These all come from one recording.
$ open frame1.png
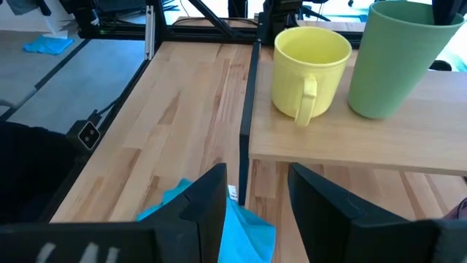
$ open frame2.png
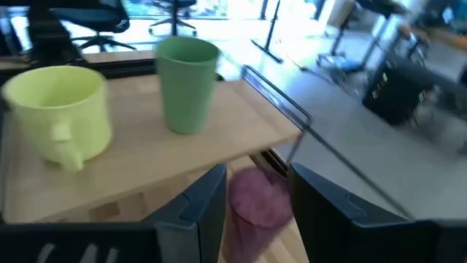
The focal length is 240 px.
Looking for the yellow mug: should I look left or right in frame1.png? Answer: right
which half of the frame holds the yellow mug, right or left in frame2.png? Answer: left
